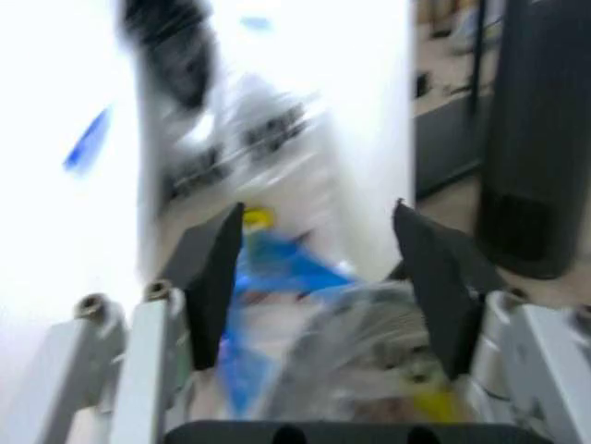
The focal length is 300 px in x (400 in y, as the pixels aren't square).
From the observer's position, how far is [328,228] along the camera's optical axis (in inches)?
19.32

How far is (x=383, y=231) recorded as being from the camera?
0.716m

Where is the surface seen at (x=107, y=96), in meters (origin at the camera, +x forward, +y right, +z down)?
(0.374, -0.233, -0.119)

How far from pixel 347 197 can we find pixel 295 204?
0.198m

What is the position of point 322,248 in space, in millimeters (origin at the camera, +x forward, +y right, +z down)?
(495, 48, 30)

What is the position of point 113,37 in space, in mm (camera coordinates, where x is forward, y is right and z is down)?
(367, -222, -172)

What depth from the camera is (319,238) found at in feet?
1.594

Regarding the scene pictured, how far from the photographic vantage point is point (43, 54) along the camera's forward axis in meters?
0.334

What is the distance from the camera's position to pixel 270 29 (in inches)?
18.67

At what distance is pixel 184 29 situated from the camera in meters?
0.368

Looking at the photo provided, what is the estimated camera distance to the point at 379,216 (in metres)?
0.700

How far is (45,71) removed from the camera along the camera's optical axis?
338 mm

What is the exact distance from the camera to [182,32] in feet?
1.205
